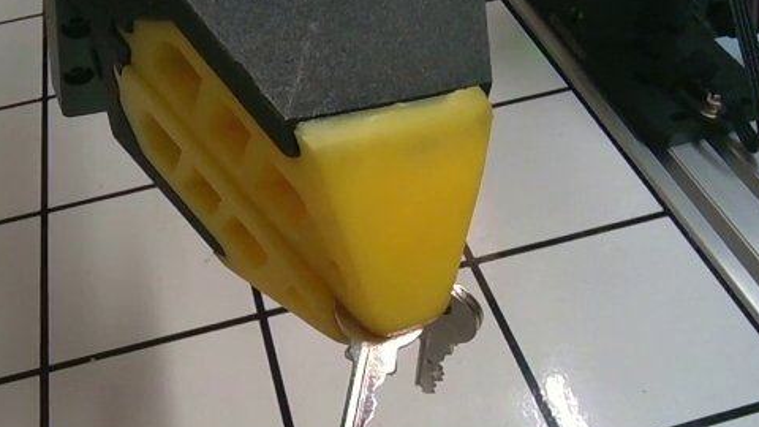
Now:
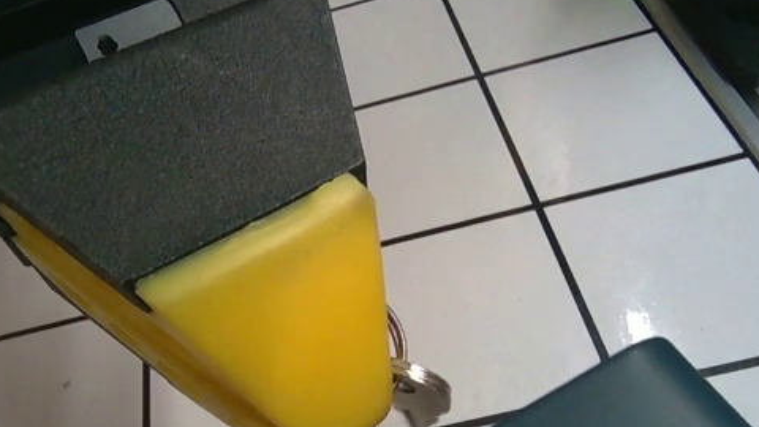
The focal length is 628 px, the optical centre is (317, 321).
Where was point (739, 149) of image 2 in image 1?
[659, 207]
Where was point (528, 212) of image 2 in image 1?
[463, 269]
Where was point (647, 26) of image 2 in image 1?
[562, 84]
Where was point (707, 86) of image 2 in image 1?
[624, 144]
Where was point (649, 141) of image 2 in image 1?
[575, 197]
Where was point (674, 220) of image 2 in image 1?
[606, 277]
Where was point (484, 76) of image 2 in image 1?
hidden
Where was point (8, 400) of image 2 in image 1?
out of view
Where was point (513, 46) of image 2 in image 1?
hidden
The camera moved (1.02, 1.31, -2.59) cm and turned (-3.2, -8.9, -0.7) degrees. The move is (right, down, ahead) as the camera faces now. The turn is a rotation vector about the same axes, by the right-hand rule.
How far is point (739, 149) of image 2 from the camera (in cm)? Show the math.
In image 1: (659, 207)
Lens distortion: small
Without the rotation = (659, 207) rotated by (3.2, 8.9, 0.7) degrees = (806, 161)
Parallax in x = 806 - 739 = 67 px
Pixels from centre = 806 - 317 = 489 px
Depth = (focal length * move right - pixels from centre * move ahead) / parallax = (628 * 1.02 - 489 * (-2.59)) / 67 = (640.56 - (-1266.51)) / 67 = 1907.07 / 67 = 28.5 cm
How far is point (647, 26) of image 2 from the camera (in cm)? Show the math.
In image 1: (562, 84)
Lens distortion: small
Without the rotation = (562, 84) rotated by (3.2, 8.9, 0.7) degrees = (694, 26)
Parallax in x = 694 - 647 = 47 px
Pixels from centre = 694 - 317 = 377 px
Depth = (focal length * move right - pixels from centre * move ahead) / parallax = (628 * 1.02 - 377 * (-2.59)) / 47 = (640.56 - (-976.43)) / 47 = 1616.99 / 47 = 34.4 cm
